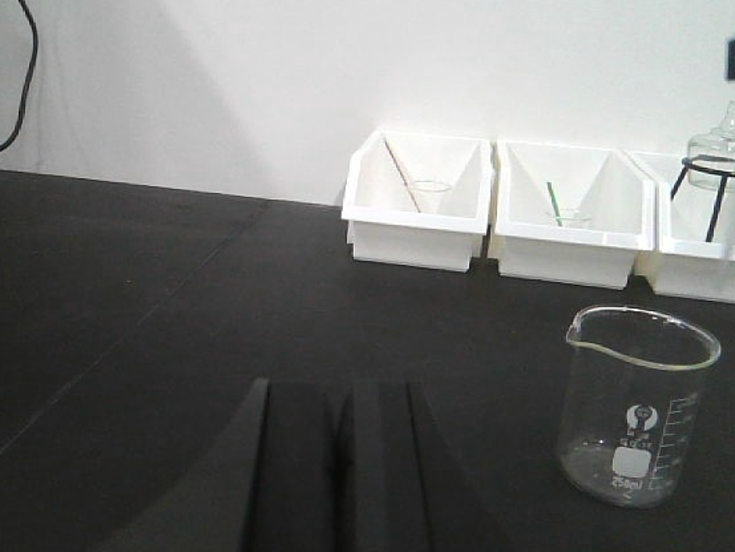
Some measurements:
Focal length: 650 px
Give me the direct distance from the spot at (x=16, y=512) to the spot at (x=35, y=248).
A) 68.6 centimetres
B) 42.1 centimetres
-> B) 42.1 centimetres
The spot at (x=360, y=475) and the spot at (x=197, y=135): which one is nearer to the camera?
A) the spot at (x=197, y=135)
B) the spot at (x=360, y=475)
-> B) the spot at (x=360, y=475)
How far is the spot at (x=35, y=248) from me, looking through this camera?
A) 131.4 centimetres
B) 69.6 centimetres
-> B) 69.6 centimetres
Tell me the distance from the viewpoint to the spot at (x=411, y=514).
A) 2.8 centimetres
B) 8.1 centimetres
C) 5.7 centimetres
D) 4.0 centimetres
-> B) 8.1 centimetres
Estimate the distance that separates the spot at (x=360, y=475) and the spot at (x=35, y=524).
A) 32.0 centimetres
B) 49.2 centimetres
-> A) 32.0 centimetres
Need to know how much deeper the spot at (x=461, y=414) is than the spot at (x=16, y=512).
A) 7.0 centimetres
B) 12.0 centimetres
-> B) 12.0 centimetres
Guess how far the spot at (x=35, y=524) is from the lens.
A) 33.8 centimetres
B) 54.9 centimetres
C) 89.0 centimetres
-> A) 33.8 centimetres
